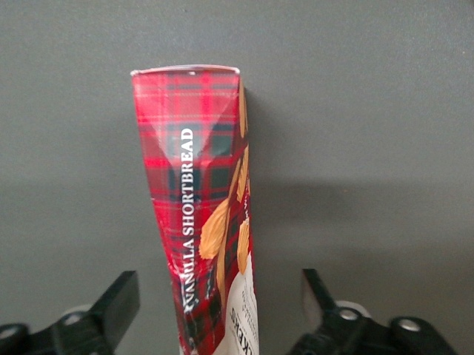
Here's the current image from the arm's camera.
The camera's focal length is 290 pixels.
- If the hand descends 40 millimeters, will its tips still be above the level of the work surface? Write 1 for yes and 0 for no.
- 1
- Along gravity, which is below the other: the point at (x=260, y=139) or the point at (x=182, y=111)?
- the point at (x=260, y=139)
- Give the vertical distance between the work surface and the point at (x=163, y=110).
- around 111 millimeters
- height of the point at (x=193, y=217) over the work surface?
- around 113 millimeters
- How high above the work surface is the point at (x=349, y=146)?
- around 0 millimeters
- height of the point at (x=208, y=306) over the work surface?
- around 110 millimeters
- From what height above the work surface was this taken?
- around 211 millimeters
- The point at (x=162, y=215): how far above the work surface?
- around 111 millimeters
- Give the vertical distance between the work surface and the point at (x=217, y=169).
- around 110 millimeters
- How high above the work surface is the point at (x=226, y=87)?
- around 105 millimeters
